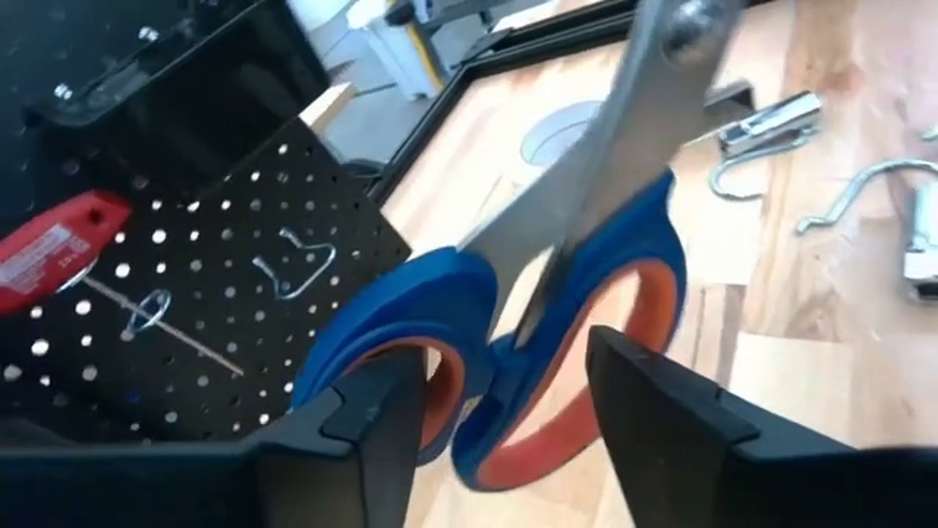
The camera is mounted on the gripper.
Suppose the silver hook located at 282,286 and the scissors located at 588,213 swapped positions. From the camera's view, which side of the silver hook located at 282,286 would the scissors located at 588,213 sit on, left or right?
left

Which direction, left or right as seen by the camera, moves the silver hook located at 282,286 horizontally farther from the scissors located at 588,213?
left

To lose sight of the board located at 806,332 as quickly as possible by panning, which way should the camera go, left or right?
left

